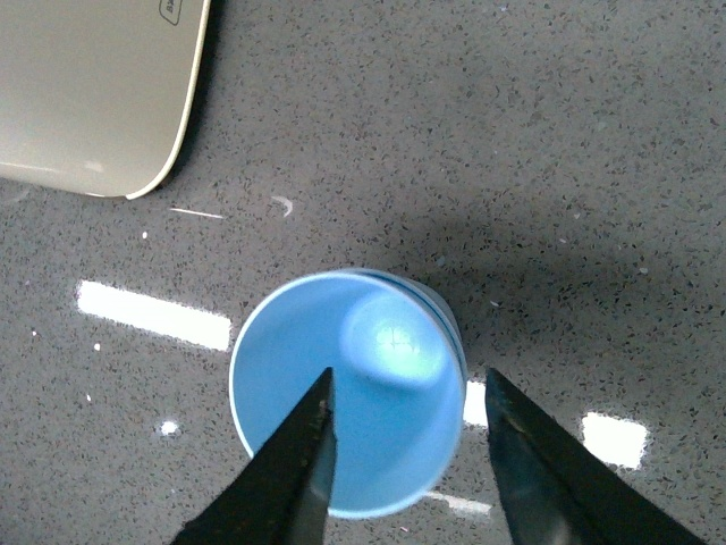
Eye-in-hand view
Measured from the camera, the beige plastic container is 22cm away.
